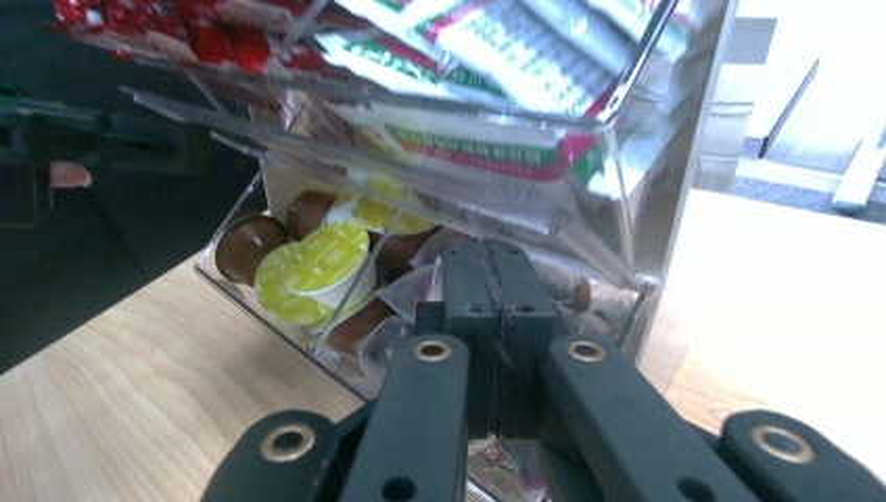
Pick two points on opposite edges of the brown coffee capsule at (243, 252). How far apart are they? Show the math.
Physical span ≈ 4.9 cm
Endpoints: (224, 277), (271, 218)
Apparent span = √((271 − 224)² + (277 − 218)²) = 75 px
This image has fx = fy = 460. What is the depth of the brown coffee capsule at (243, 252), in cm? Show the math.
Distance from the camera = focal length × physical span / apparent span = 460 × 4.9 / 75 = 30.1 cm
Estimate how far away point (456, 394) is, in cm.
6.2
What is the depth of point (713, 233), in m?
0.35
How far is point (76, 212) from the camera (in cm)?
93.6
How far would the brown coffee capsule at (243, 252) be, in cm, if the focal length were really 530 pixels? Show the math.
Distance from the camera = focal length × physical span / apparent span = 530 × 4.9 / 75 = 34.6 cm
